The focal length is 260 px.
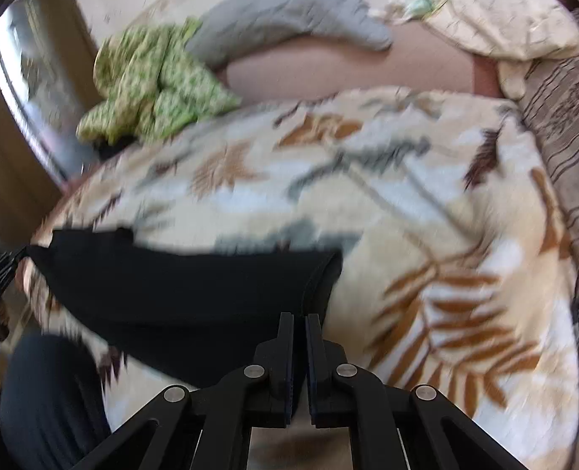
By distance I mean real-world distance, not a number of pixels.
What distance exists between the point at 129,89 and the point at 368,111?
63.2 centimetres

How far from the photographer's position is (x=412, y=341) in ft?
0.438

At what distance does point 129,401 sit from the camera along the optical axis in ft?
0.541

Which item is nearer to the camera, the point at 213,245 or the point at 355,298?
the point at 355,298

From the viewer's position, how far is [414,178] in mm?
247

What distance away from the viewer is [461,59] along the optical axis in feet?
1.178

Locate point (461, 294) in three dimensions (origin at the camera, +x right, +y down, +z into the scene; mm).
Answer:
(109, 36, 134)

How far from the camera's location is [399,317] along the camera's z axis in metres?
0.160

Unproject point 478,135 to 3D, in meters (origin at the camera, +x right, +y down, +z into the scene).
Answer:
(0.266, -0.148, 0.277)

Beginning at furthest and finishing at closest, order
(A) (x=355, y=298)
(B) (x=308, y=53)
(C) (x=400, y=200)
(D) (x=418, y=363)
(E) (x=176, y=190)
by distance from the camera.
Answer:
(B) (x=308, y=53) > (E) (x=176, y=190) > (C) (x=400, y=200) > (A) (x=355, y=298) > (D) (x=418, y=363)

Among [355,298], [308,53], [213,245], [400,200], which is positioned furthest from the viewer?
[308,53]

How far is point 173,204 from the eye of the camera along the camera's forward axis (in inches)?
14.35

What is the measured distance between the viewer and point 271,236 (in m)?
0.256

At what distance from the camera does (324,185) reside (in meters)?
0.291

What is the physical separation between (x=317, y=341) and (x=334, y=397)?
27mm

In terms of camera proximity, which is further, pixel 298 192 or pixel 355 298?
pixel 298 192

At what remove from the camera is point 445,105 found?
0.365m

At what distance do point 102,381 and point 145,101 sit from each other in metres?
0.713

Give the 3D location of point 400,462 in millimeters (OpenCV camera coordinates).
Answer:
(24, 49, 36)

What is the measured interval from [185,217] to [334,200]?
0.652ft

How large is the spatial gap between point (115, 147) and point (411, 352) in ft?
3.325

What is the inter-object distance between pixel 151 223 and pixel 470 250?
395 millimetres

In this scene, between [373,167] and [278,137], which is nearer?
[373,167]
